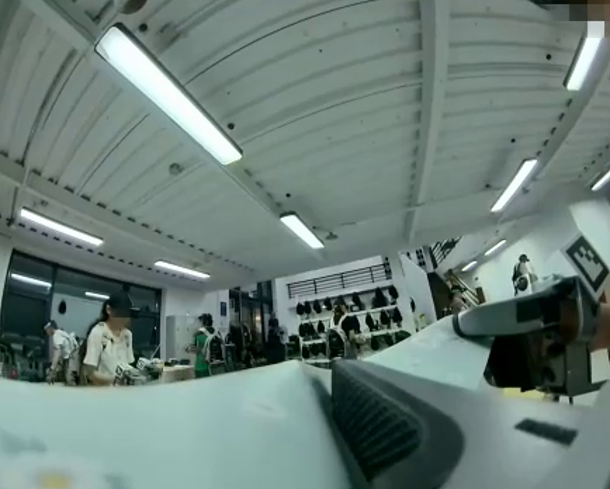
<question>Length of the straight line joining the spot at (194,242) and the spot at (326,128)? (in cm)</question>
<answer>~296.7 cm.</answer>
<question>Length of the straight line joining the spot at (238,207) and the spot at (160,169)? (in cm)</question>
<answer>~109.4 cm.</answer>
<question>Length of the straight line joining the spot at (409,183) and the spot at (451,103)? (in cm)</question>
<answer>~124.3 cm.</answer>
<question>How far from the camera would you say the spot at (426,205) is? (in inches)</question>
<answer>~115.2 in.</answer>
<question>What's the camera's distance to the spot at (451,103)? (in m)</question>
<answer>~1.538 m.</answer>
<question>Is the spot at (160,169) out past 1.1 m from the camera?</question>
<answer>Yes.</answer>
